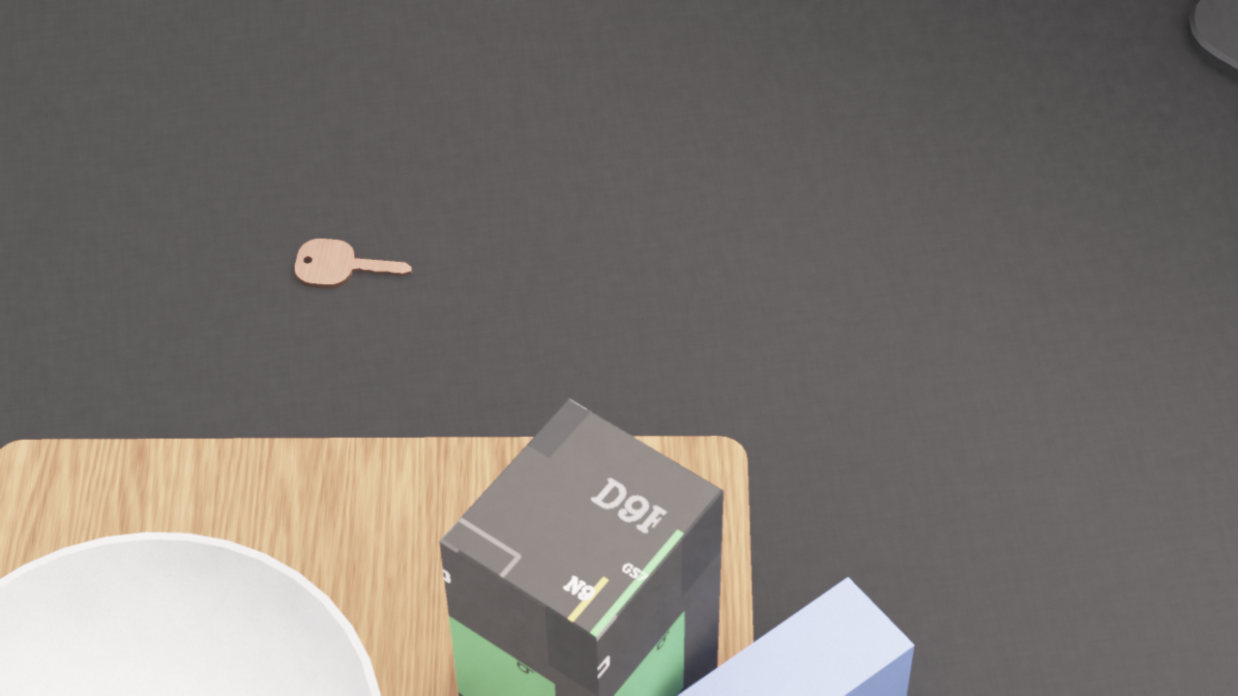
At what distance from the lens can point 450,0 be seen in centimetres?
119.1

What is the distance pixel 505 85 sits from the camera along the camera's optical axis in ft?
3.805

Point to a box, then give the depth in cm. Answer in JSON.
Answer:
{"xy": [586, 569], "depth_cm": 85.4}

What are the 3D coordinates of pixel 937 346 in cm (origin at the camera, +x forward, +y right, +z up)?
(107.1, 13.0, 0.1)

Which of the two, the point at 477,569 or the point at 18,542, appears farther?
the point at 18,542

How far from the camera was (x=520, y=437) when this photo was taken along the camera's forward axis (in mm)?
1045

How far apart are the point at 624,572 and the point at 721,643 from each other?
144 mm

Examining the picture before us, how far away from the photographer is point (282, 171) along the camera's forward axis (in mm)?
1131

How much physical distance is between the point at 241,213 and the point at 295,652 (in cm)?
23.2

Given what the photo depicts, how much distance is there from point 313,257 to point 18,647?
0.720 ft

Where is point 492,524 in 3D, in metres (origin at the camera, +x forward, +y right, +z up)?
(0.865, -0.042, -0.058)

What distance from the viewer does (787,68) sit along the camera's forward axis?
1.164m

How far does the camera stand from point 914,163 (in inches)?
44.47

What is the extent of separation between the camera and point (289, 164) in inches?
44.63

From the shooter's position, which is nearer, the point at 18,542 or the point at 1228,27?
the point at 18,542

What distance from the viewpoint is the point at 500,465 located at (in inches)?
40.84

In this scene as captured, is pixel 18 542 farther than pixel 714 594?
Yes

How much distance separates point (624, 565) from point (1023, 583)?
21.4cm
